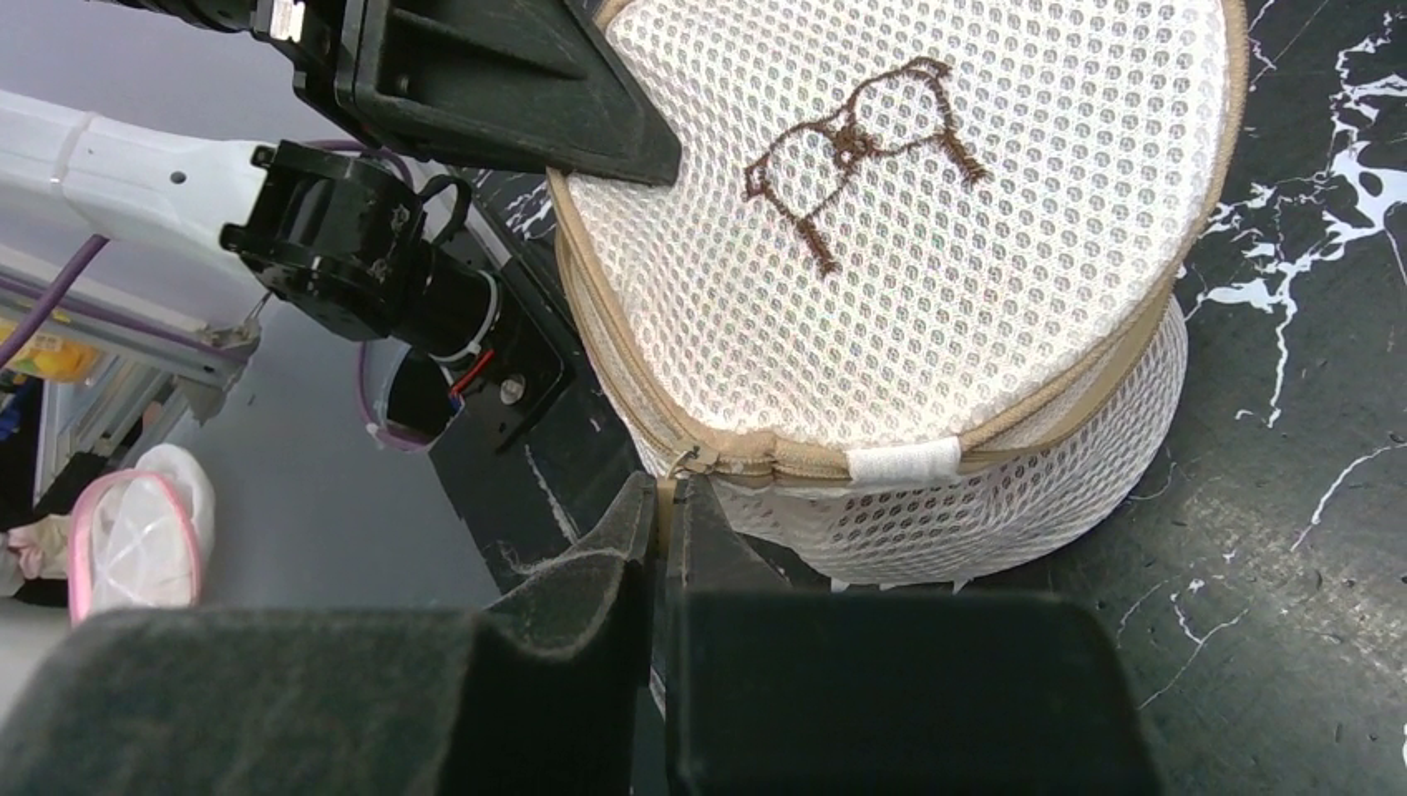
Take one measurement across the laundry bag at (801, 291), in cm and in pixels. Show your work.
Physical size ≈ 13.6 cm
Opposite edges: (568, 291), (1170, 291)
Size in the image = 1170 - 568 = 602 px
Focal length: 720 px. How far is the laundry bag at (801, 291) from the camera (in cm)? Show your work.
Depth = focal length × physical size / size in the image = 720 × 13.6 / 602 = 16.3 cm
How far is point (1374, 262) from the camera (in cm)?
22.6
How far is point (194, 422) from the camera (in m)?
0.688
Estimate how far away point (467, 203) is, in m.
0.499
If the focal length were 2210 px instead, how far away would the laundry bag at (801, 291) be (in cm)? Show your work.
Depth = focal length × physical size / size in the image = 2210 × 13.6 / 602 = 49.9 cm
